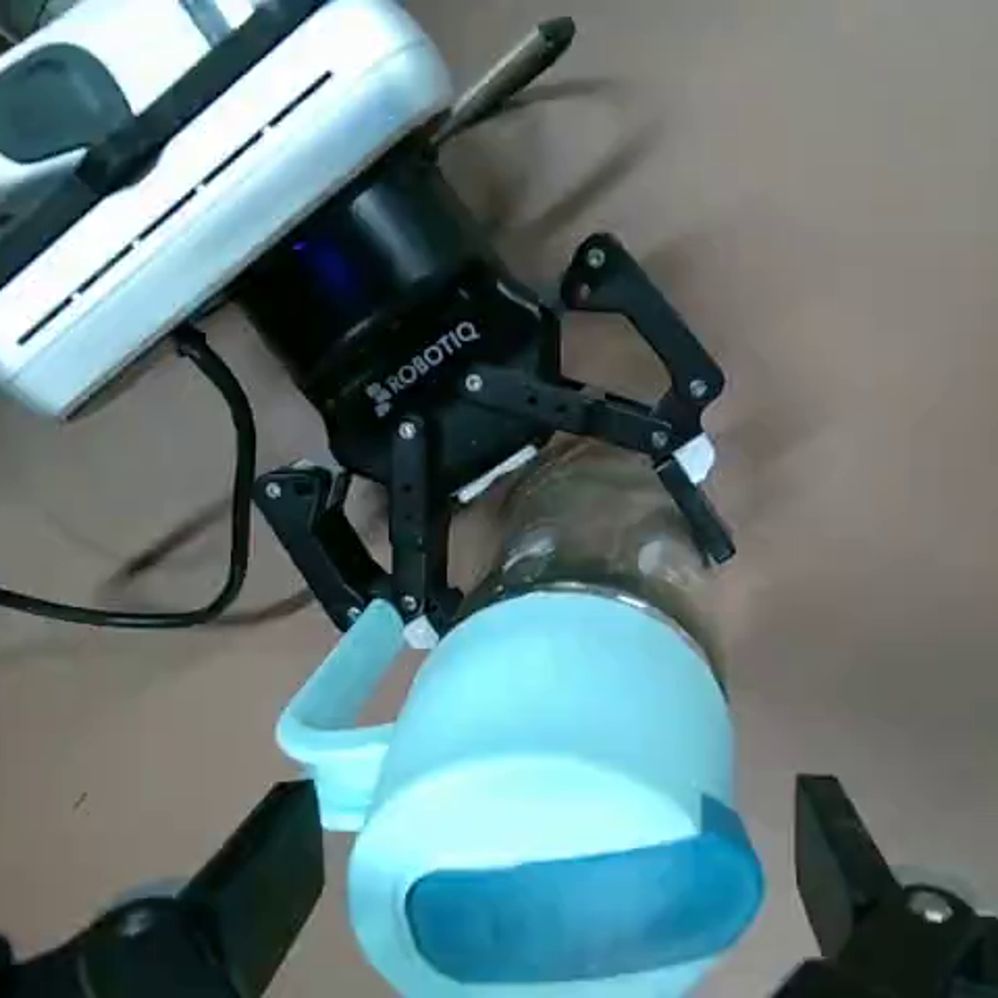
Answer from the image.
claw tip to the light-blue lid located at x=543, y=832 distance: 3.8cm
